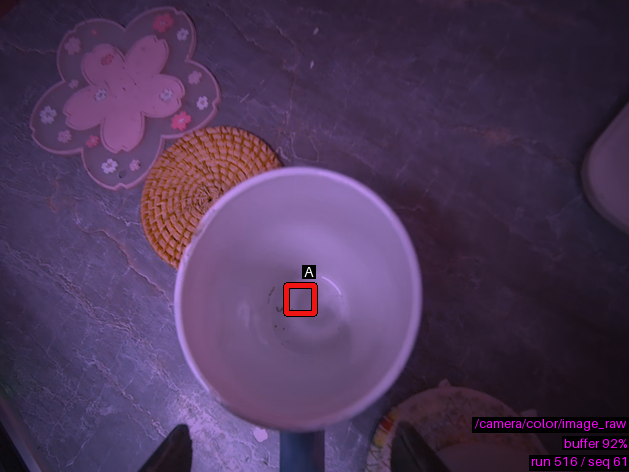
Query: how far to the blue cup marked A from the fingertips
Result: about 12.1 cm
